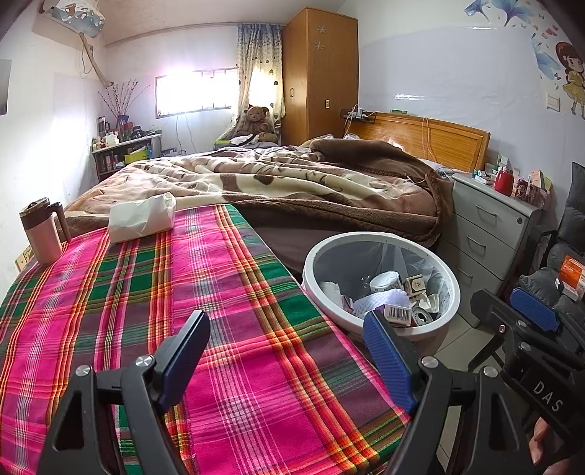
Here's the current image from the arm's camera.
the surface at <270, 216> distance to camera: 61.2 centimetres
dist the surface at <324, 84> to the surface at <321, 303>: 218.9 centimetres
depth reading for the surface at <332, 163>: 125.8 centimetres
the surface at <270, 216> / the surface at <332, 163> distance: 79.1 centimetres
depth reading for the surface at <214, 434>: 12.5 centimetres
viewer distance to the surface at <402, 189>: 87.5 centimetres
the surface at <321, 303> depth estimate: 26.7 centimetres
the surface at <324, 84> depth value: 184.4 centimetres
